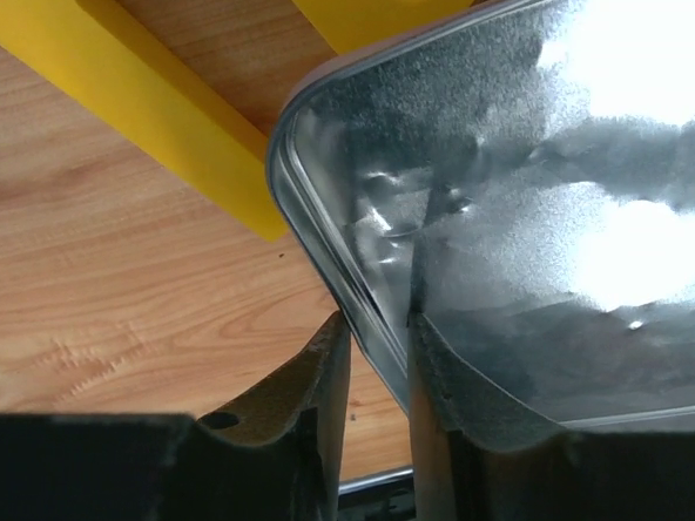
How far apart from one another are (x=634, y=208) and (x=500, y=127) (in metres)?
0.04

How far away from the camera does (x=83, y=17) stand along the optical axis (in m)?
0.11

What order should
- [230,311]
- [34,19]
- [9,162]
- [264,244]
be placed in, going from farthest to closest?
[230,311] > [264,244] > [9,162] > [34,19]

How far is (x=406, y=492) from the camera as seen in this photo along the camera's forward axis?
0.357 feet

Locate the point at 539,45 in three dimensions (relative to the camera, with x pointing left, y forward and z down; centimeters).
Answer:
(-4.0, 10.3, -4.5)

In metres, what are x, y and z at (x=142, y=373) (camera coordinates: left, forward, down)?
(0.087, 0.222, 0.048)

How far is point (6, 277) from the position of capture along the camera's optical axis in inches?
7.03

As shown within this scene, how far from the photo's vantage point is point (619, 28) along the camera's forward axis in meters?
0.10

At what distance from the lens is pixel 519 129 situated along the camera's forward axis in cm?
11.4

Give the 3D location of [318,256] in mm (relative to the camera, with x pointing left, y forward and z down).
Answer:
(7, 138, -1)

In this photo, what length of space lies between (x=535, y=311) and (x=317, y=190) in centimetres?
7.5

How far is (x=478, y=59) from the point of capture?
4.16 inches

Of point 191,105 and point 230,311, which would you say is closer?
point 191,105

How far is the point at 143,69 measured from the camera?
12.1 centimetres

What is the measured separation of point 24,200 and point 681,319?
0.665ft

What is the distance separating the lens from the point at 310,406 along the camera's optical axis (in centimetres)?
8.1

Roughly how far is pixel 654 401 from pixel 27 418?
194 millimetres

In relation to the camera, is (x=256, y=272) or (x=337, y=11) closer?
(x=337, y=11)

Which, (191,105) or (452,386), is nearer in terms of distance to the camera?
(452,386)

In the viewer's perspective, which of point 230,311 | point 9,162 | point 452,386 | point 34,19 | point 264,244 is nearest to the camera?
point 452,386

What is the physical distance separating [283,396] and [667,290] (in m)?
0.12

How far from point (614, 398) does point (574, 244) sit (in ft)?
0.25

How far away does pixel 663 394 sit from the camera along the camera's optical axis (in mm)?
171
